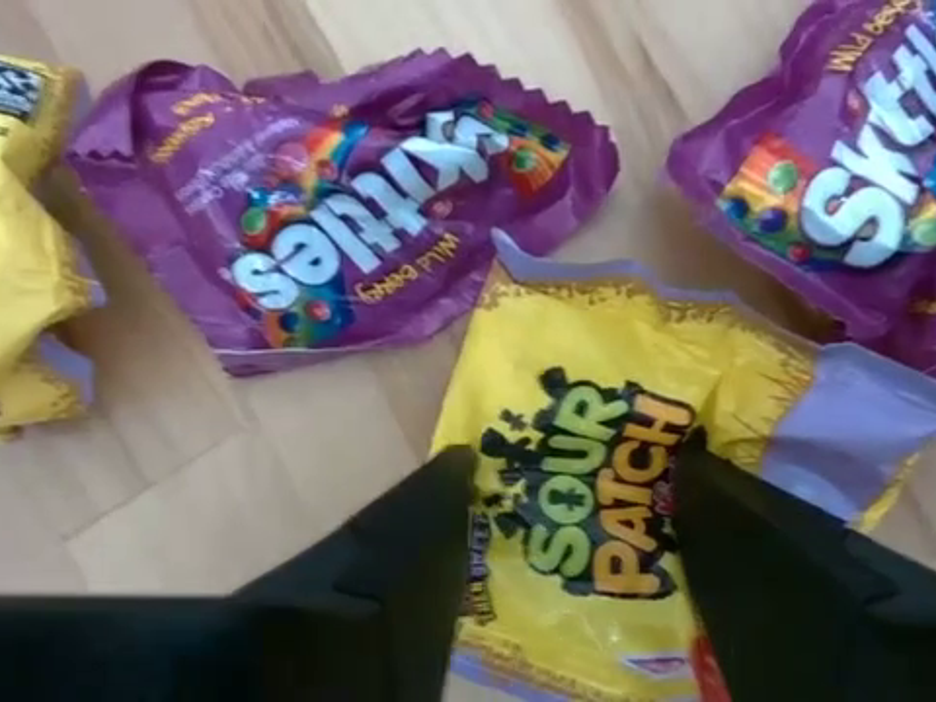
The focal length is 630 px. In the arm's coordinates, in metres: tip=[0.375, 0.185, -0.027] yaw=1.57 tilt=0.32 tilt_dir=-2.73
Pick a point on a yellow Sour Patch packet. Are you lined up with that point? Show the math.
Yellow Sour Patch packet: at (601, 517)
Where the gripper would land: (572, 463)
Gap right in the picture ≈ 0.005 m
Gap up in the picture ≈ -0.004 m
Picture right, in the arm's axes = (cos(yaw), sin(yaw)) = (cos(1.57), sin(1.57)) = (0.001, 1.000)
Picture up, in the arm's axes = (-sin(yaw), cos(yaw)) = (-1.000, 0.001)
Move = gap right · picture right + gap up · picture up = 0.005 · (0.001, 1.000) + (-0.004) · (-1.000, 0.001) = (0.004, 0.005) m
New position = tip + move = (0.375, 0.185) + (0.004, 0.005) = (0.379, 0.190) m
Distance to move = √(0.004² + 0.005²) = 0.006 m
Lined up (within 0.02 m)? 0.006 < 0.02, so yes
